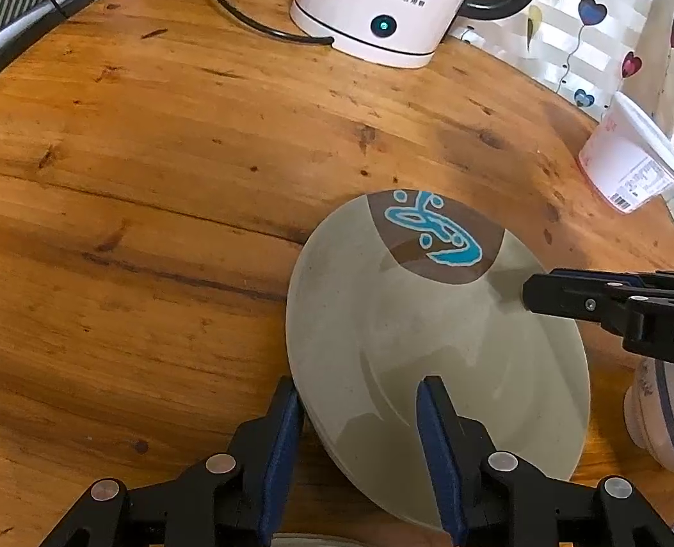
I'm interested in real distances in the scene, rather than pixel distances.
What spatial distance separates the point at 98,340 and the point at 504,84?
0.456m

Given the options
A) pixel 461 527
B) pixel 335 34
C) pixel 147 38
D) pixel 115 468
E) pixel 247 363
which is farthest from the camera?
pixel 335 34

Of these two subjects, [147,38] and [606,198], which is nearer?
[147,38]

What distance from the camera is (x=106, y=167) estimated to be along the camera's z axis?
0.166m

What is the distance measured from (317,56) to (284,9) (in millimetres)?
100

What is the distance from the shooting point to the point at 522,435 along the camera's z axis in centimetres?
14.4

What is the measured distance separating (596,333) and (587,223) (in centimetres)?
11.5

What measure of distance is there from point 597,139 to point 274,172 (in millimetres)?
328

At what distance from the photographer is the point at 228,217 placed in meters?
0.174

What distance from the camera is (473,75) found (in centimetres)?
36.4

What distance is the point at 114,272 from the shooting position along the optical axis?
0.472 feet

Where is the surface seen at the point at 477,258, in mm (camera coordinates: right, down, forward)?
(66, -7, 177)

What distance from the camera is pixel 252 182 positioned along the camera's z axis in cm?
19.0

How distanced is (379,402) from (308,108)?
0.607 feet

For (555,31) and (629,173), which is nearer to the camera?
(629,173)

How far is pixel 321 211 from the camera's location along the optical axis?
0.635 feet

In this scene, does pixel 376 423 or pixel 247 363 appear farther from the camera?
pixel 247 363

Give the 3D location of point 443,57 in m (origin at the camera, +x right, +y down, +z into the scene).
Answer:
(0.111, -0.232, 0.363)

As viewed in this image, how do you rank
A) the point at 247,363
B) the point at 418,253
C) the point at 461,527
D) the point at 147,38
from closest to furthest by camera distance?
the point at 461,527 → the point at 247,363 → the point at 418,253 → the point at 147,38

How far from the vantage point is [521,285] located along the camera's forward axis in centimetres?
17.9

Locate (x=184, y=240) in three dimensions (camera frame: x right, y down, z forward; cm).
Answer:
(-6.6, -1.5, 16.1)

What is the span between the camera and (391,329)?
152 mm

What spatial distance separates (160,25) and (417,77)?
221 millimetres
